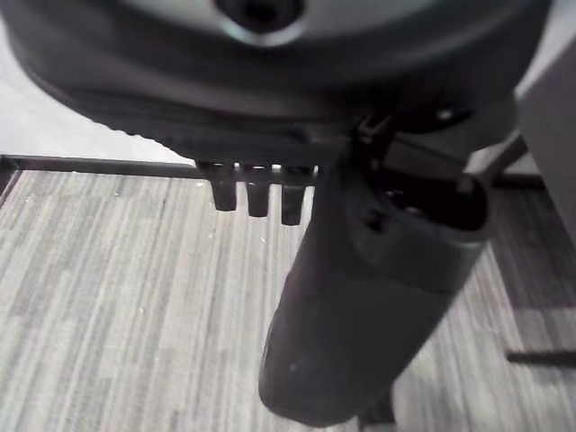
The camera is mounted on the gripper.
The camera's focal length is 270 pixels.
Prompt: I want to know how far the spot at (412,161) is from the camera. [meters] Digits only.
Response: 0.061

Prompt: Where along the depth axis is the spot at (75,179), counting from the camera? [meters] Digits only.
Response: 0.751

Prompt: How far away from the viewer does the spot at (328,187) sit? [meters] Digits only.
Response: 0.076

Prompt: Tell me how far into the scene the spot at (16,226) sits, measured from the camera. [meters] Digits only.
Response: 0.687

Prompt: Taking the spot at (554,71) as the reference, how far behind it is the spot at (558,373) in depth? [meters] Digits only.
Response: 0.128

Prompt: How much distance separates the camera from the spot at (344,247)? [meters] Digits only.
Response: 0.074

